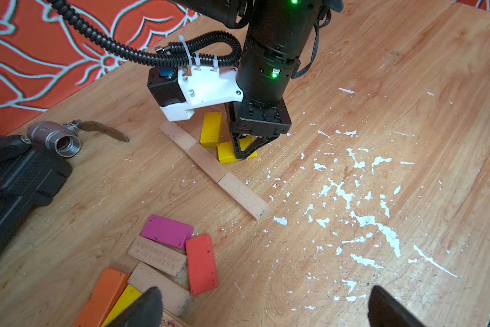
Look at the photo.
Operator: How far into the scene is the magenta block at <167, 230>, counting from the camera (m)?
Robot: 0.271
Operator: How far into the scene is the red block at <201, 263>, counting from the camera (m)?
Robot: 0.249
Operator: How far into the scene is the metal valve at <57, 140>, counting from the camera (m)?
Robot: 0.320
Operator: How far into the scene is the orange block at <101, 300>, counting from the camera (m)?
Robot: 0.241
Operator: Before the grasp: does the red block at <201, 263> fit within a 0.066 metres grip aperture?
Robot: yes
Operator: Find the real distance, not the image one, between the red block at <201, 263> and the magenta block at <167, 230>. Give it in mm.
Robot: 65
